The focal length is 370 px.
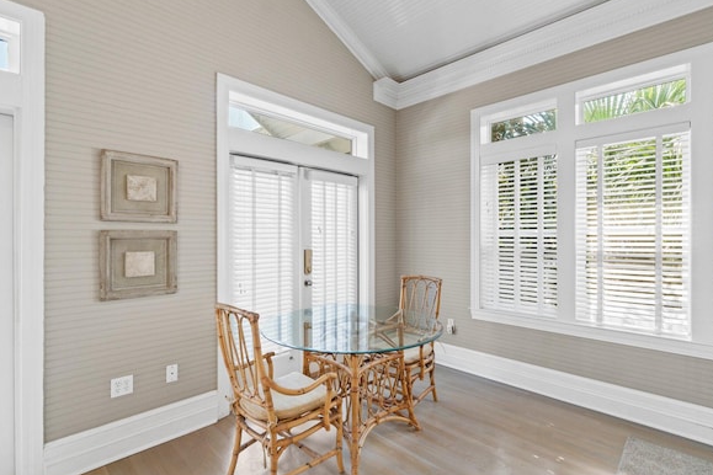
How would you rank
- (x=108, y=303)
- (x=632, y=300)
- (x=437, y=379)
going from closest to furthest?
(x=108, y=303) → (x=632, y=300) → (x=437, y=379)

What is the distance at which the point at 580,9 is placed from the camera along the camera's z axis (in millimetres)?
3067

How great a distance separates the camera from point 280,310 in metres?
3.48

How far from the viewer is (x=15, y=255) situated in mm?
2123

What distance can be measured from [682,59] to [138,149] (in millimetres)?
3853

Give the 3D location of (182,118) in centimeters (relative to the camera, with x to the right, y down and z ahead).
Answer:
(-126, -87, 271)

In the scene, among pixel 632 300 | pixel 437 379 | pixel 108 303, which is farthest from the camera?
pixel 437 379

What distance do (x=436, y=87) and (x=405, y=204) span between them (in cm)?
134

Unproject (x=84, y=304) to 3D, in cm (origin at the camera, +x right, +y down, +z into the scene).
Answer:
(-167, 41, 229)

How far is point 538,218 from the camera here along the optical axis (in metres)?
3.39

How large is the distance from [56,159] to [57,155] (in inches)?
0.9

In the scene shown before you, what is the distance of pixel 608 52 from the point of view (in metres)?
2.98

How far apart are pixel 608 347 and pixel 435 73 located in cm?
309

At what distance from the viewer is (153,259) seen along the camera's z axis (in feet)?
8.38

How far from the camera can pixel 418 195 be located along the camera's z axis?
14.2ft

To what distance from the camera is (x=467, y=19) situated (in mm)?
3418

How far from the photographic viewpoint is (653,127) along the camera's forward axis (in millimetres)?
2766

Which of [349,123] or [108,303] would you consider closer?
[108,303]

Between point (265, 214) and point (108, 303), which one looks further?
point (265, 214)

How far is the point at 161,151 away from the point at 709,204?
3.79 meters

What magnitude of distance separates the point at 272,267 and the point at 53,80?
1.99 meters

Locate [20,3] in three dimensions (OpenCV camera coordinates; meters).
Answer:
(-1.86, -1.30, 2.07)

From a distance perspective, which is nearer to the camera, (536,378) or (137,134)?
(137,134)
